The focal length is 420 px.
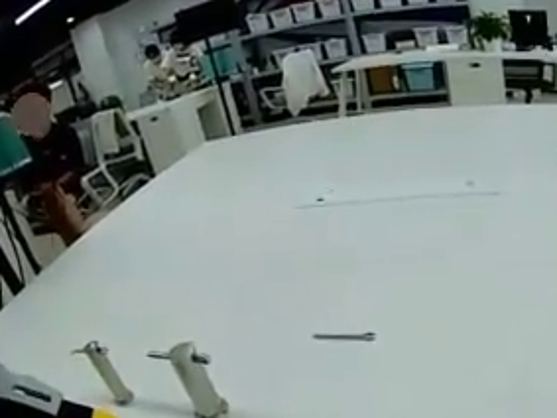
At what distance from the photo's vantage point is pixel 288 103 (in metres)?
4.343

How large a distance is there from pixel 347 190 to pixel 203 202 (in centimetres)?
26.0

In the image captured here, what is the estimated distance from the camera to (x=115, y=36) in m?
5.550

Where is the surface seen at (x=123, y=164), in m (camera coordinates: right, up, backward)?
(-1.375, 0.435, -3.555)

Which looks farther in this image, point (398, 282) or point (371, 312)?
point (398, 282)

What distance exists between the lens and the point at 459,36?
4457 mm

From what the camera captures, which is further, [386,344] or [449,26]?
[449,26]

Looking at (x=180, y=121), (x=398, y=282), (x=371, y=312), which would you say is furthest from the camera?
(x=180, y=121)

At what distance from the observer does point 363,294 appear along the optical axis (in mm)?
378

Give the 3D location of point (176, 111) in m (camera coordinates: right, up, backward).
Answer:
(-0.853, 0.855, -3.434)

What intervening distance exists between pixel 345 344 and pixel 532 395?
155 millimetres

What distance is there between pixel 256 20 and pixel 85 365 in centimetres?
539.1

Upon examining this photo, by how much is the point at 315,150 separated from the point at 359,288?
0.530m

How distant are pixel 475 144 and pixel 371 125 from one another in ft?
1.044

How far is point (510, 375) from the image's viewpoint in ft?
0.807

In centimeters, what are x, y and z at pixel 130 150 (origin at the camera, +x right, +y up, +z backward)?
(-132.6, 56.7, -362.8)

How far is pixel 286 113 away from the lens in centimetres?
461.8

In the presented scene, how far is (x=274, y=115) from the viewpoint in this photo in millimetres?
4623

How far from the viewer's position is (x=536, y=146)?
2.155ft

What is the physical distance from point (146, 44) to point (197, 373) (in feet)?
20.128

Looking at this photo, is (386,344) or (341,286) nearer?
(386,344)

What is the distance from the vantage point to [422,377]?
268 mm

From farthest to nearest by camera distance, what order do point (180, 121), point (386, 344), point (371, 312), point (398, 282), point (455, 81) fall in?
point (180, 121)
point (455, 81)
point (398, 282)
point (371, 312)
point (386, 344)
